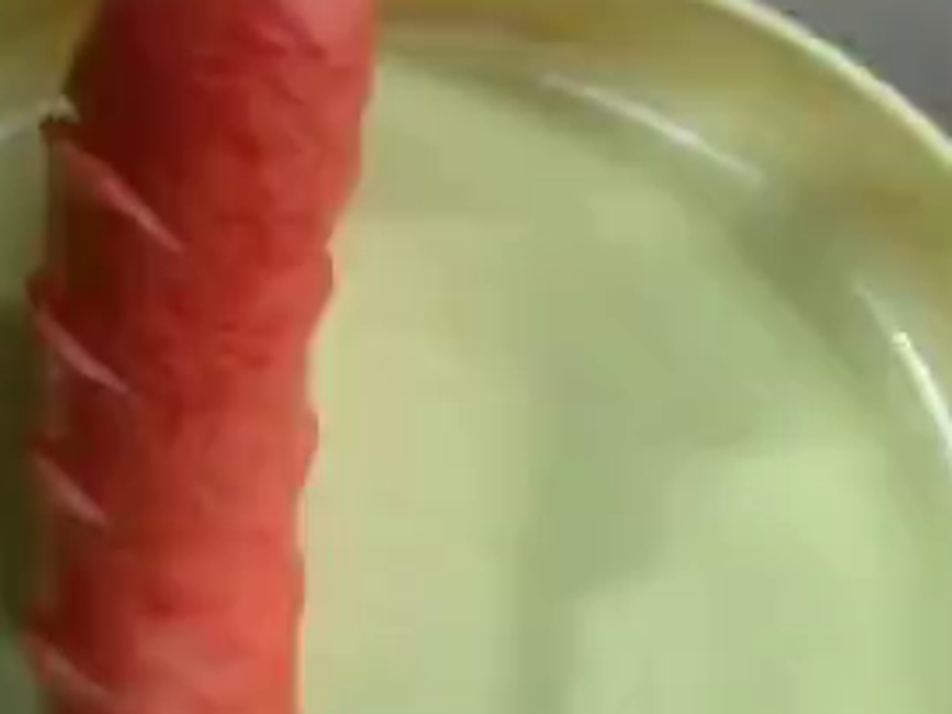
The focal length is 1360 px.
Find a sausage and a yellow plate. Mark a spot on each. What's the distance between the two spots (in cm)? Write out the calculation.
Sausage: pixel (201, 145), depth ≈ 10.1 cm
Yellow plate: pixel (740, 572), depth ≈ 16.2 cm
Offset in the image plane ≈ 6.5 cm
Depth offset = 16.2 − 10.1 = 6.1 cm
Straight-line distance = √(offset in the image plane² + depth offset²) = √(6.5² + 6.1²) = 8.9 cm
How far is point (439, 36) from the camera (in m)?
0.138
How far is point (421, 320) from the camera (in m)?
0.149
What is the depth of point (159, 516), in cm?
11.6
